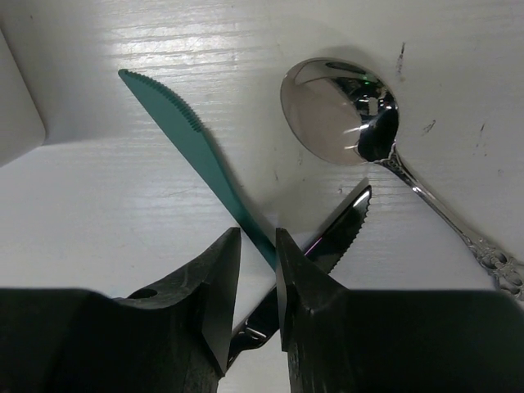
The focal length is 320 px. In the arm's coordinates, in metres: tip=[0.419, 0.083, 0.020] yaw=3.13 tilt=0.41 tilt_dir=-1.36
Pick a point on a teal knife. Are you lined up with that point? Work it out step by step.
Teal knife: pixel (188, 139)
Spot straight below the gripper: (257, 230)
Gap right in the picture ≈ -0.028 m
Gap up in the picture ≈ 0.045 m
Picture right, in the arm's axes = (cos(yaw), sin(yaw)) = (cos(3.13), sin(3.13)) = (-1.000, 0.012)
Picture up, in the arm's axes = (-sin(yaw), cos(yaw)) = (-0.012, -1.000)
Move = gap right × picture right + gap up × picture up = -0.028 × (-1.000, 0.012) + 0.045 × (-0.012, -1.000) = (0.027, -0.045) m
Goal = tip + move = (0.419, 0.083) + (0.027, -0.045) = (0.446, 0.038) m
Length of the move = √(0.027² + (-0.045)²) = 0.052 m
Lined up (within 0.02 m)? 0.052 ≥ 0.02, so no
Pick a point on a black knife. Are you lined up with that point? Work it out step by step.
Black knife: pixel (340, 229)
Spot straight below the gripper: (257, 230)
Gap right in the picture ≈ 0.039 m
Gap up in the picture ≈ 0.002 m
Picture right, in the arm's axes = (cos(yaw), sin(yaw)) = (cos(3.13), sin(3.13)) = (-1.000, 0.012)
Picture up, in the arm's axes = (-sin(yaw), cos(yaw)) = (-0.012, -1.000)
Move = gap right × picture right + gap up × picture up = 0.039 × (-1.000, 0.012) + 0.002 × (-0.012, -1.000) = (-0.039, -0.002) m
Goal = tip + move = (0.419, 0.083) + (-0.039, -0.002) = (0.380, 0.081) m
Length of the move = √((-0.039)² + (-0.002)²) = 0.039 m
Lined up (within 0.02 m)? 0.039 ≥ 0.02, so no
